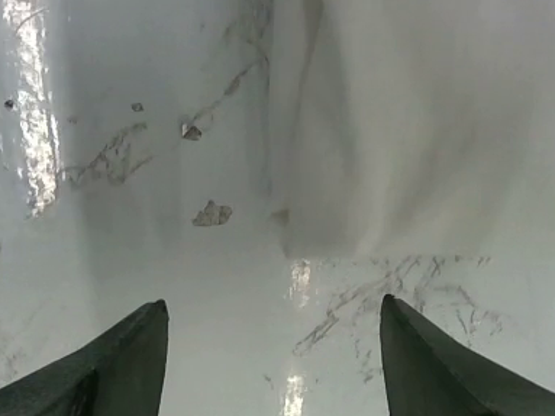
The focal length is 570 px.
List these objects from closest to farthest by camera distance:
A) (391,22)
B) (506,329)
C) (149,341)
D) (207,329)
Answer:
(149,341)
(391,22)
(207,329)
(506,329)

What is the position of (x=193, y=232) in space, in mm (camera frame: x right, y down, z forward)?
(-24, 7, 162)

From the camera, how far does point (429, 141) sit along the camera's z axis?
6.27 inches

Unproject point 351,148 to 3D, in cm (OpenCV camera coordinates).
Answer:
(2.1, -1.6, 15.9)

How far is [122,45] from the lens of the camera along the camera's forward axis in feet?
0.460

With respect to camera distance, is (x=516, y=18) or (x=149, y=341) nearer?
(x=149, y=341)

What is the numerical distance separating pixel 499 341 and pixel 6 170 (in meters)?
0.168

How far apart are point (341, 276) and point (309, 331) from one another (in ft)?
0.071

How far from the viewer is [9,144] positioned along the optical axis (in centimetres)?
14.3

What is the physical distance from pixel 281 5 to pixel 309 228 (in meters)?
0.062

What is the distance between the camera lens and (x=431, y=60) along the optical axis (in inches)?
5.93

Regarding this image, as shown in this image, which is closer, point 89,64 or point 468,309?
point 89,64

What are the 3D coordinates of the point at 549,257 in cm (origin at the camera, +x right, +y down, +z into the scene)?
(9.1, 1.7, 18.8)

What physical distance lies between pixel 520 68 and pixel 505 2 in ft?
0.058

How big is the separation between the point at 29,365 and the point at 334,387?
0.098m

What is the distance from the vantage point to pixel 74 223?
154 millimetres

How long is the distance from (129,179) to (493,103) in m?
0.100

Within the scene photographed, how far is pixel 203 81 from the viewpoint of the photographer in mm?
147

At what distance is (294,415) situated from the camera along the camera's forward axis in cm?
19.4

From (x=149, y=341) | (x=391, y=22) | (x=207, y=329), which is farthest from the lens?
(x=207, y=329)

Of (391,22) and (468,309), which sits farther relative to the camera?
(468,309)

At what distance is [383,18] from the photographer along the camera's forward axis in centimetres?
14.6

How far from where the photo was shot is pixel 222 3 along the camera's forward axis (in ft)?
0.464
